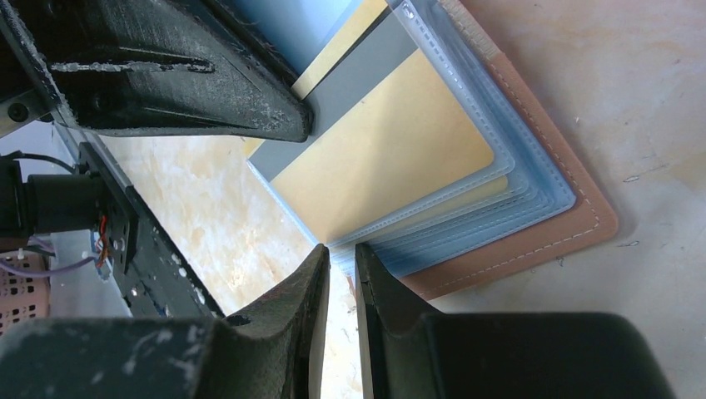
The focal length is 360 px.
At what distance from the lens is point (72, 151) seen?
20.20 inches

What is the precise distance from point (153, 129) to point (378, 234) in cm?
8.9

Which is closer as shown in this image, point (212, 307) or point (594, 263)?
point (594, 263)

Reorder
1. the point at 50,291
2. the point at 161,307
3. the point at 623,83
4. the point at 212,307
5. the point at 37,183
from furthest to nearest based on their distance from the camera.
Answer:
the point at 50,291 → the point at 37,183 → the point at 161,307 → the point at 212,307 → the point at 623,83

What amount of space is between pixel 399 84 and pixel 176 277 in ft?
0.898

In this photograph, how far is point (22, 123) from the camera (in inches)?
4.61

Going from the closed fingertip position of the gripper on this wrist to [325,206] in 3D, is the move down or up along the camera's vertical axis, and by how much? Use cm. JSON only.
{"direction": "up", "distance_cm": 1.9}

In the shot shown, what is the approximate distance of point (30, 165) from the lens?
0.593m

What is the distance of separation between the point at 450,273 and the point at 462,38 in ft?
0.251

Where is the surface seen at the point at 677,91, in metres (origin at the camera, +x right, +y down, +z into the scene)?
(0.080, -0.027, 0.088)

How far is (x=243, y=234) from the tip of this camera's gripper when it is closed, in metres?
0.101

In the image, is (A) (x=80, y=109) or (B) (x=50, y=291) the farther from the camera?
(B) (x=50, y=291)

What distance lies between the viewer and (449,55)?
0.311 feet

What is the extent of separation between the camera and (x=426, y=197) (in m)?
0.117

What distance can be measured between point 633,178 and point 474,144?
42 millimetres

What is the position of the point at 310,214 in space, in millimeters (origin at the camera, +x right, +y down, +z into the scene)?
(-17, 5, 146)

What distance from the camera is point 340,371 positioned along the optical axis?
0.176 m

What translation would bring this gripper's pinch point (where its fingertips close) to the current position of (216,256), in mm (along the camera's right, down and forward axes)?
(-92, 18, 103)

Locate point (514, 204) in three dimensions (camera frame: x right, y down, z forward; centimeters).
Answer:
(4.8, 0.1, 10.6)

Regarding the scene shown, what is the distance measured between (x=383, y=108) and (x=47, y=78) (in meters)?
0.105

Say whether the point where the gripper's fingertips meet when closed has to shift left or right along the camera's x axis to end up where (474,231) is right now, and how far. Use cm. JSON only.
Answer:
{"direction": "right", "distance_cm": 4.3}

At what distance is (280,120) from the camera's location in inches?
4.70

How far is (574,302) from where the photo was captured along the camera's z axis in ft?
0.347

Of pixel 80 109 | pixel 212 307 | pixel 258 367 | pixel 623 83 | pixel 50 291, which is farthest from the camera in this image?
pixel 50 291

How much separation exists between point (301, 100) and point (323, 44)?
2.0 cm

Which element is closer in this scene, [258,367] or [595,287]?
[258,367]

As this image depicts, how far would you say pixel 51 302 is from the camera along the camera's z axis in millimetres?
699
